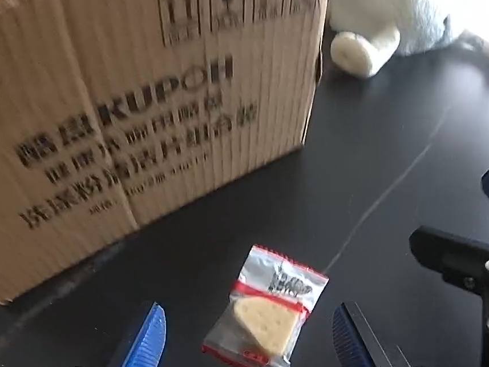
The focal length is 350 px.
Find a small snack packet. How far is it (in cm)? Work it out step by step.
Pixel: (276, 291)
Endpoints: (230, 298), (299, 330)
Span in the image = √((299 − 230)² + (330 − 298)²) = 76 px
True span ≈ 3.8 cm
Distance from the camera = focal length × true span ÷ span in the image = 350 × 3.8 ÷ 76 = 17.5 cm
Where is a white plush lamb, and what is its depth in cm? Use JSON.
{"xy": [403, 4], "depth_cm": 28.8}
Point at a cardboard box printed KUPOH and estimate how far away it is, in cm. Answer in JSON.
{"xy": [80, 92], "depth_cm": 11.7}
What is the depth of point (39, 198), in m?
0.139
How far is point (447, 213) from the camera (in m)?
0.212
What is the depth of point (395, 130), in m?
0.261
